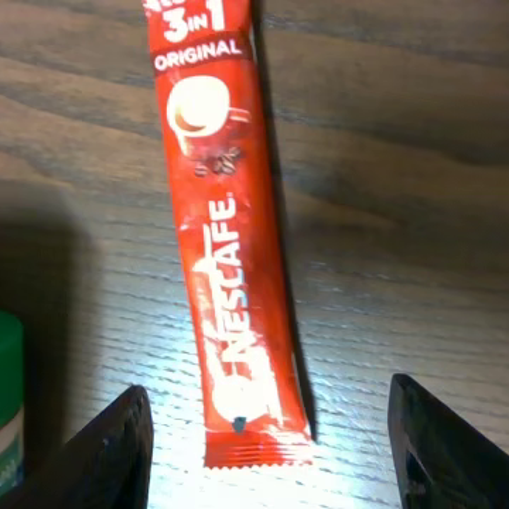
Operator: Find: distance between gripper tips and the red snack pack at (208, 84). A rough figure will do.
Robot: Approximately 9 centimetres.
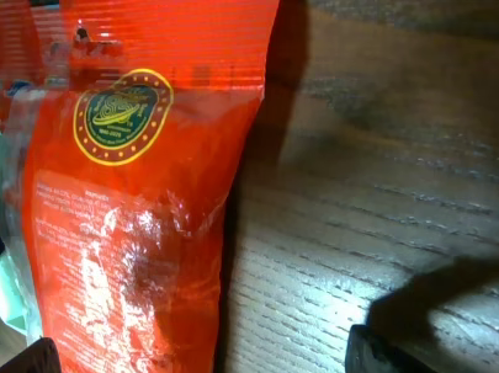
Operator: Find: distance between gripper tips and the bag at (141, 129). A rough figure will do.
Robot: Approximately 6 centimetres.
